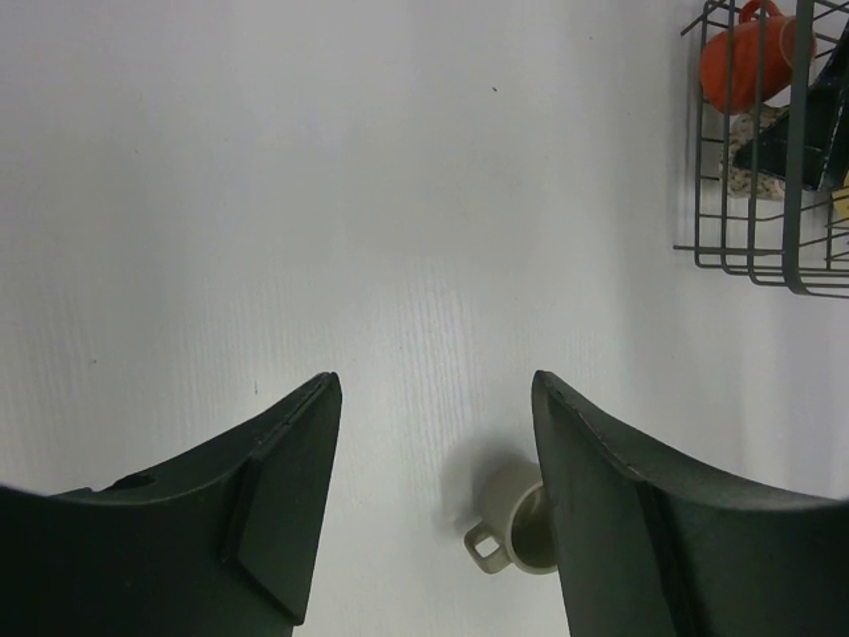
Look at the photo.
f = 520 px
The cup @ 514,510 sideways from the fingers: how far? Tell me briefly.
0.052 metres to the right, approximately.
how much further does the gripper need to advance to be level with the cup @ 514,510
Tell me briefly.
0.039 metres.
